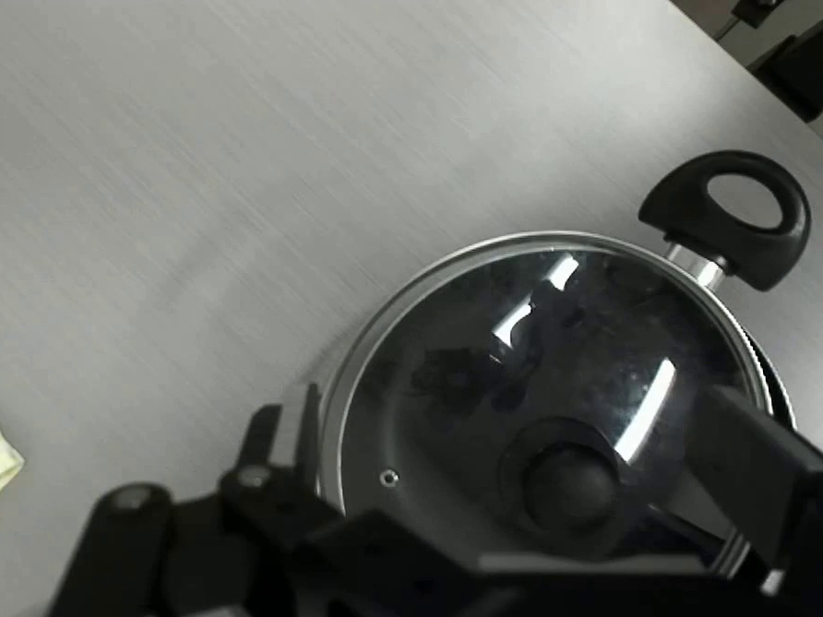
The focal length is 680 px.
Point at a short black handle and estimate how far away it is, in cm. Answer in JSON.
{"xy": [760, 252], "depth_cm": 35.3}
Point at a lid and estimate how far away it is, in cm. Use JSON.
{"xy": [526, 370], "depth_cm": 37.5}
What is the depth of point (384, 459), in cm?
38.3
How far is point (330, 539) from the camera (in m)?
0.092
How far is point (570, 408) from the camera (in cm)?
37.0
